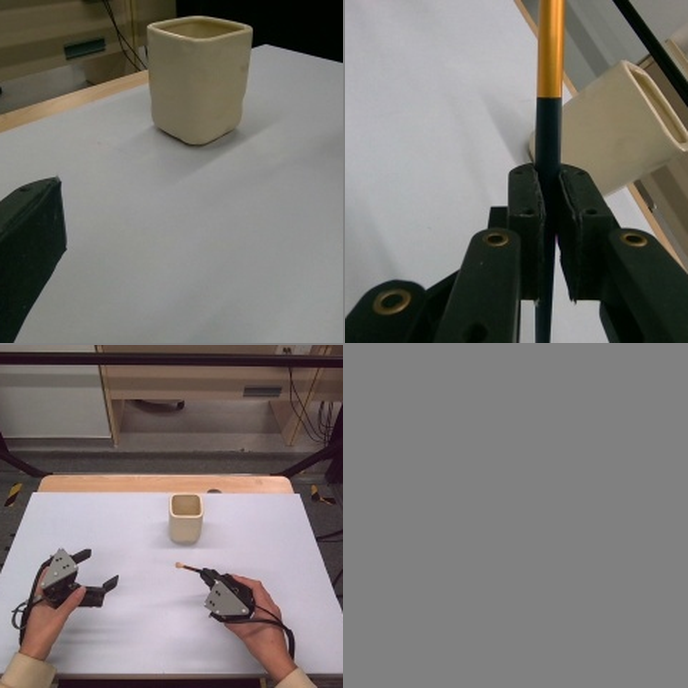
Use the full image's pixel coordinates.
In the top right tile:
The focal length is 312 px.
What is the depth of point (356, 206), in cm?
14.8
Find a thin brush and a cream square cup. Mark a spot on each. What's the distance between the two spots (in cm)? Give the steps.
Thin brush: at (548, 86), depth ≈ 8.4 cm
Cream square cup: at (614, 129), depth ≈ 22.3 cm
Difference across the image ≈ 6.0 cm
Depth difference = 22.3 - 8.4 = 13.9 cm
Straight-line distance = √(difference across the image² + depth difference²) = √(6.0² + 13.9²) = 15.1 cm
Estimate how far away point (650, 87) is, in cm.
27.2
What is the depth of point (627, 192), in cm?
40.1
